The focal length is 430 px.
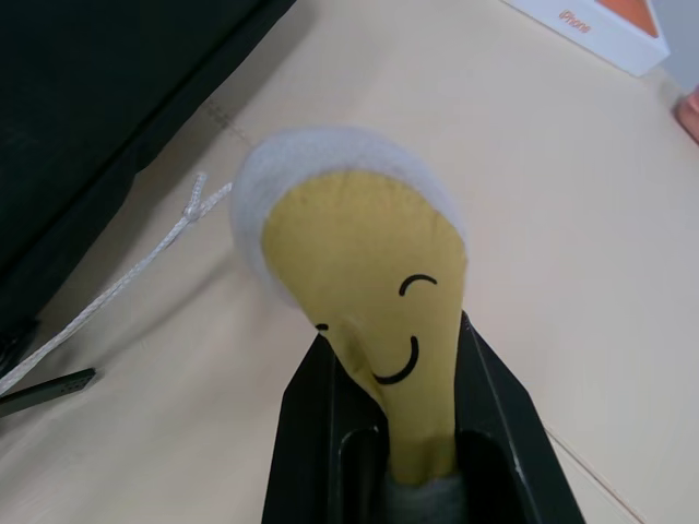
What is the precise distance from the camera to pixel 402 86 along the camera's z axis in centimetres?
19.3

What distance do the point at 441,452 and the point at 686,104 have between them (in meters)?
0.404

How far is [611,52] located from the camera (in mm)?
321

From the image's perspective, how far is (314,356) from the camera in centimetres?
7.6

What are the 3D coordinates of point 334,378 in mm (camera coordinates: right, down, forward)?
(-2, 19, 69)

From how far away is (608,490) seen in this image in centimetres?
14.9

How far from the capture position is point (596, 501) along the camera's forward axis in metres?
0.145

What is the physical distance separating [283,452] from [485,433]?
2.9 cm

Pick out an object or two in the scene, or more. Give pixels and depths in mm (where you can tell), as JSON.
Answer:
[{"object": "yellow-and-white plush charm", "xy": [360, 262], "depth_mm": 56}, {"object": "thin white cord", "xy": [118, 285]}]

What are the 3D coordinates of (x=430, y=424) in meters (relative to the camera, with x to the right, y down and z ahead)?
(0.012, 0.023, 0.060)

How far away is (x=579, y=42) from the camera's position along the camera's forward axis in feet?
1.016

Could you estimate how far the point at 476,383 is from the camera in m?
0.068

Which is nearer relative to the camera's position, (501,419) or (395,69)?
(501,419)

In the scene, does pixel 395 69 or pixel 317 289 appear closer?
pixel 317 289

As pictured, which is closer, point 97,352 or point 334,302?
point 334,302

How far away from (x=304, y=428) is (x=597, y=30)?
14.73 inches

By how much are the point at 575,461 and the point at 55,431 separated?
0.520ft

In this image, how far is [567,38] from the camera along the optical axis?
0.995 ft
